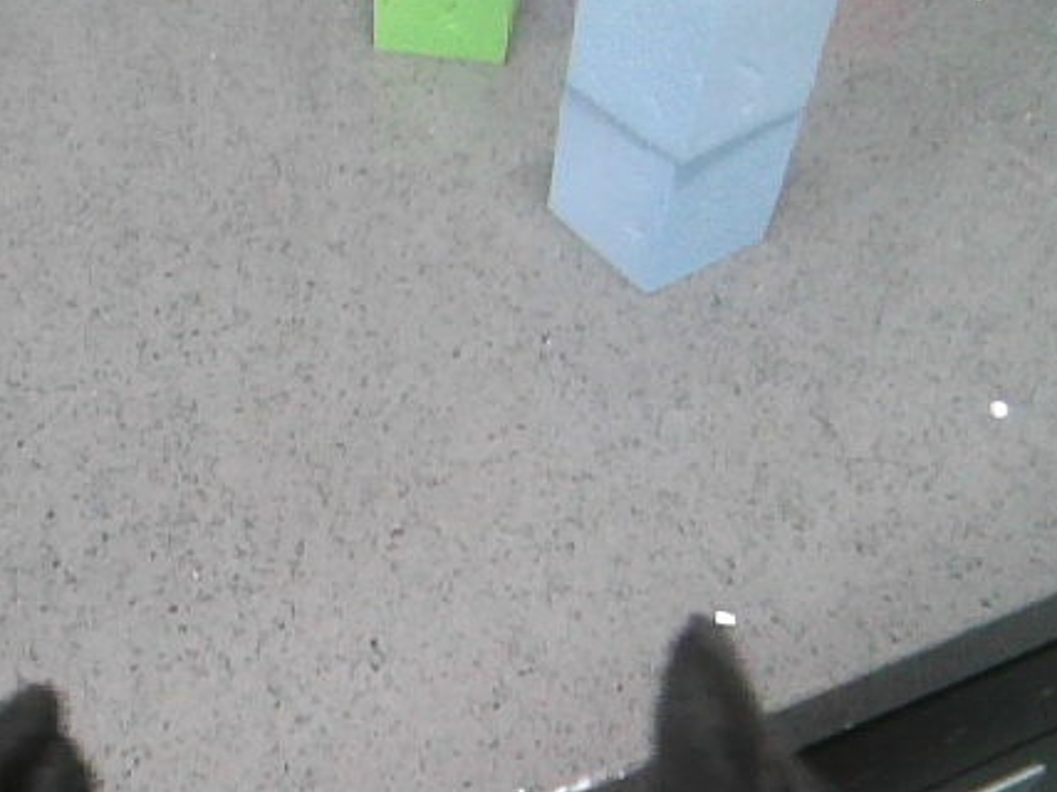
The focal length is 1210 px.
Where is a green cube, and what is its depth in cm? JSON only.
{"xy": [434, 11], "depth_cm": 53.6}
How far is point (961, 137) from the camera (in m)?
0.518
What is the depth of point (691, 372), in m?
0.425
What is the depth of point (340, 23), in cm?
57.0
